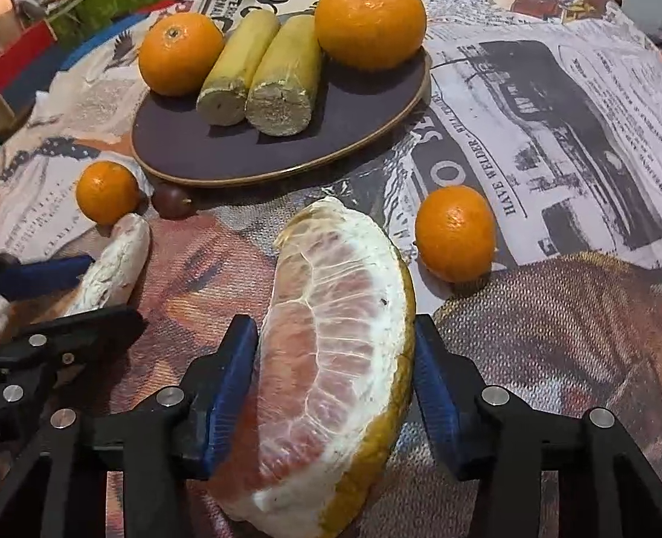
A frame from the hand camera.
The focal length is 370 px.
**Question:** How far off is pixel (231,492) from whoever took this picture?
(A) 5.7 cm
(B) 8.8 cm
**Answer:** (B)

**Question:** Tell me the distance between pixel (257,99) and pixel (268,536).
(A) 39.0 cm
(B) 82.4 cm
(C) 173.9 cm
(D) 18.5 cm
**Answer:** (D)

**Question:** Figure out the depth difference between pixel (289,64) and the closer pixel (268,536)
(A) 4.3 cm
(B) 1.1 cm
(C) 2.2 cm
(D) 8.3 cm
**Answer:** (D)

